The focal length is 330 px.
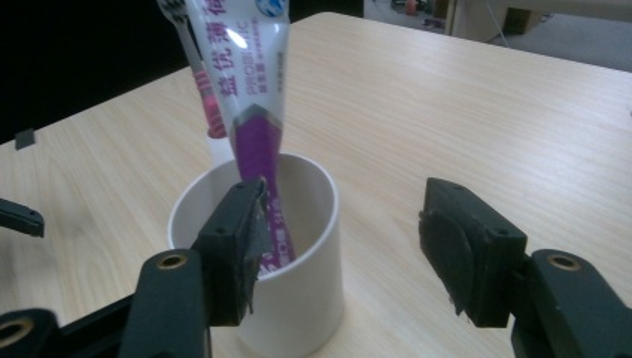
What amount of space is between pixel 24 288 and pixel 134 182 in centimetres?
11.6

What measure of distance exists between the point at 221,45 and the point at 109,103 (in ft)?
1.34

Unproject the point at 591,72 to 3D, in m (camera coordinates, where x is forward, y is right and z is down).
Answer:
(0.370, 0.317, -0.122)

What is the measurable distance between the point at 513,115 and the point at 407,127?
0.11 meters

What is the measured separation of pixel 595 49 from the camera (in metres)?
1.63

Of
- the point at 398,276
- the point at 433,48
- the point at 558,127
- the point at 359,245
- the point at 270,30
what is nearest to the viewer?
the point at 270,30

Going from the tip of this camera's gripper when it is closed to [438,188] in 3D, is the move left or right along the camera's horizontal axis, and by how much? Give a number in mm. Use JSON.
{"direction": "right", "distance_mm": 26}

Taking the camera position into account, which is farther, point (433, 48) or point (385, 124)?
point (433, 48)

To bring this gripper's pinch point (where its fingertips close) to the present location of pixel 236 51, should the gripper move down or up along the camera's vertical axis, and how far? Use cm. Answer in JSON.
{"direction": "up", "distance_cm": 5.6}

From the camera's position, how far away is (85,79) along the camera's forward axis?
1.619 ft

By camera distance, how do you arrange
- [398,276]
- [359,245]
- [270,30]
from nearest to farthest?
[270,30], [398,276], [359,245]

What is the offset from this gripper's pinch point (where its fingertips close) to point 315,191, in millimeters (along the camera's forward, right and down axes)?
(61, -9, 0)

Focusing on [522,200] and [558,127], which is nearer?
[522,200]

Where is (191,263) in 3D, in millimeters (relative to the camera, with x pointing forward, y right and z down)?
(65, -25, 17)

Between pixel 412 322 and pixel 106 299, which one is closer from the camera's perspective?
pixel 412 322

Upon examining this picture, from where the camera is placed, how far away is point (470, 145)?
30.2cm

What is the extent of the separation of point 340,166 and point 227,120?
0.582 feet

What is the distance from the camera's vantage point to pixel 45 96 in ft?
1.55

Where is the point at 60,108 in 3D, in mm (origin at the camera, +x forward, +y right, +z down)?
(490, -389, -108)

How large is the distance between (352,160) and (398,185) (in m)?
0.05

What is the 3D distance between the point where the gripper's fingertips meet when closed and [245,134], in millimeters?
49

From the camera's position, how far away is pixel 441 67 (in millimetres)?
416

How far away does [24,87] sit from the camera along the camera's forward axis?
45.3 cm

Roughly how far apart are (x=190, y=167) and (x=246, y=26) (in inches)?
8.85

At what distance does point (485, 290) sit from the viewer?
0.234ft

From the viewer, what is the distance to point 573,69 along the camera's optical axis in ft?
1.24

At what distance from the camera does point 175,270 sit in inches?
2.46
